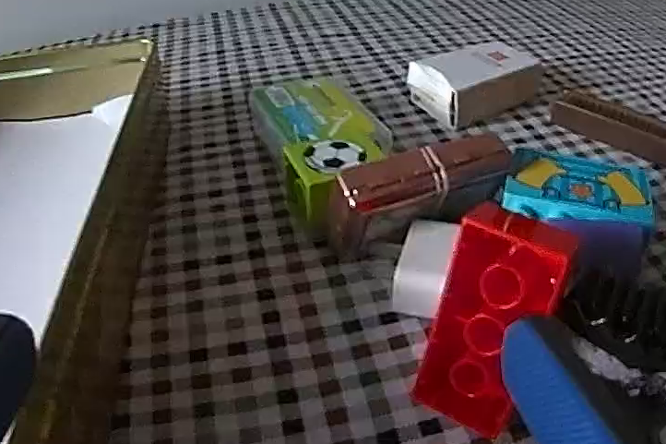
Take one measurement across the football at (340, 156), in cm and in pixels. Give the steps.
True span ≈ 2.5 cm
Edge pixels: (303, 156), (365, 156)
Span in pixels = 365 − 303 = 62 px
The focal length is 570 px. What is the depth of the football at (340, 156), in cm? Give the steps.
Depth = focal length × true span / span in pixels = 570 × 2.5 / 62 = 23.0 cm
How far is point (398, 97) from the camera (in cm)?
33.9
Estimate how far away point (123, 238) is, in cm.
20.9
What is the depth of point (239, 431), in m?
0.158
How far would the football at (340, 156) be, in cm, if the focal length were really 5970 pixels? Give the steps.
Depth = focal length × true span / span in pixels = 5970 × 2.5 / 62 = 240.7 cm
